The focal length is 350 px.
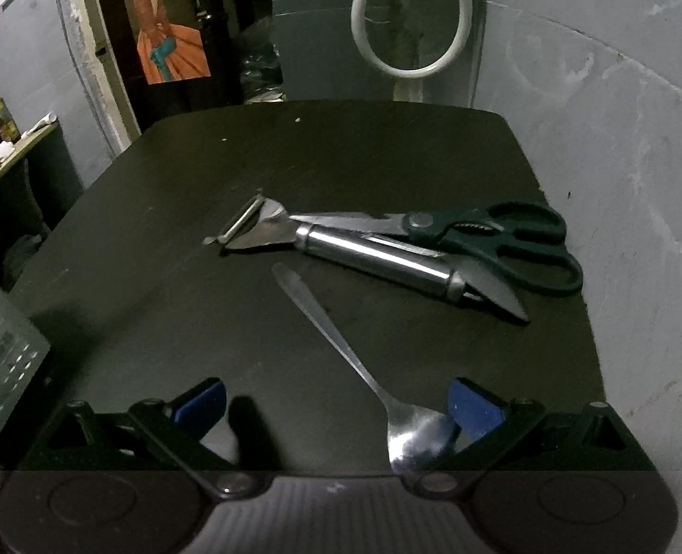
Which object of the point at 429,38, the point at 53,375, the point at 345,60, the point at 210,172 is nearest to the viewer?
the point at 53,375

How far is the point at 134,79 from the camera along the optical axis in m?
0.722

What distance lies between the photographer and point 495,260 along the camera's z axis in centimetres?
19.1

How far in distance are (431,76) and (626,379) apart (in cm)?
58.1

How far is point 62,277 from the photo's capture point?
232mm

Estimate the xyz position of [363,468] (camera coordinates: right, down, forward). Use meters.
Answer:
(0.010, 0.081, 0.133)

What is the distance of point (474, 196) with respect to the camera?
25.0 cm

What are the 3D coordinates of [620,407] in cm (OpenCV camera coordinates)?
(14.0, 6.2, 12.5)

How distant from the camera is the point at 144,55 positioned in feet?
4.321

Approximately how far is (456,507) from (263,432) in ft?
0.394

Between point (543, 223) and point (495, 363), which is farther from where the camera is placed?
point (543, 223)

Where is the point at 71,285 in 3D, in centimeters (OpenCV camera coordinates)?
(-21.9, 0.2, 22.4)

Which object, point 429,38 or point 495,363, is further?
point 429,38

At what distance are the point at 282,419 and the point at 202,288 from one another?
10.1cm

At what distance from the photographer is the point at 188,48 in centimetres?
125.5

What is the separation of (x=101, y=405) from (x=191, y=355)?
65 mm

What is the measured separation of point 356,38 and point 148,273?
1.447 feet

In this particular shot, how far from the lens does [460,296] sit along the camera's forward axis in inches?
6.97

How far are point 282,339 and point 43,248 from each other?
30.0 cm

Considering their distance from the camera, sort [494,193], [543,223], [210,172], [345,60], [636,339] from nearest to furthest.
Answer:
[636,339]
[543,223]
[494,193]
[210,172]
[345,60]

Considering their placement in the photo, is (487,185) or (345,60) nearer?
(487,185)

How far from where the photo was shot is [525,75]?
0.276 m

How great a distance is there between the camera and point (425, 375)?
16.0 cm
